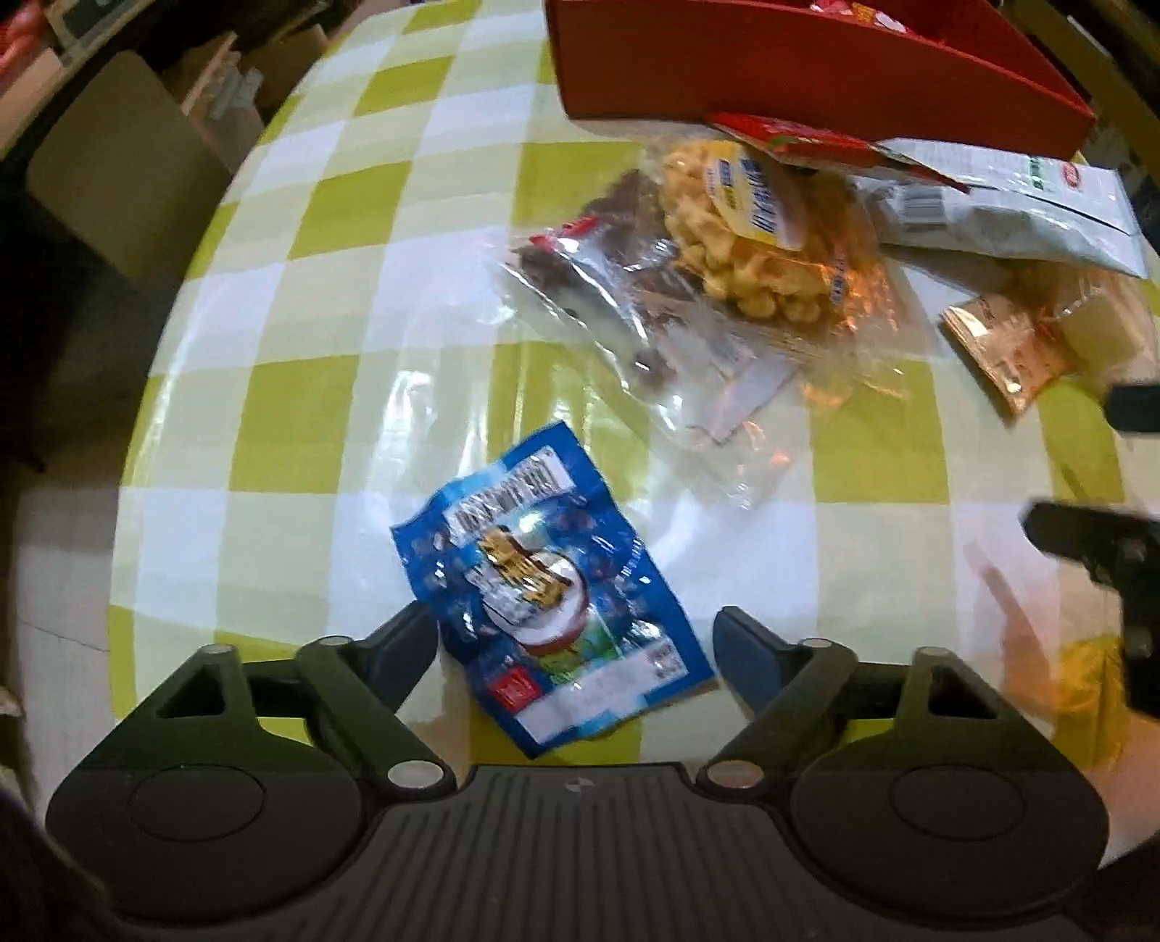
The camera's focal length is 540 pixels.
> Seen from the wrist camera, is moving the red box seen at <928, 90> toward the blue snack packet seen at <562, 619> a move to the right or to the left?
Left
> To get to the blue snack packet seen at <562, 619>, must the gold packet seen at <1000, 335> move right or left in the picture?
Left
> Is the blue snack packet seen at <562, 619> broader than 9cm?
Nope
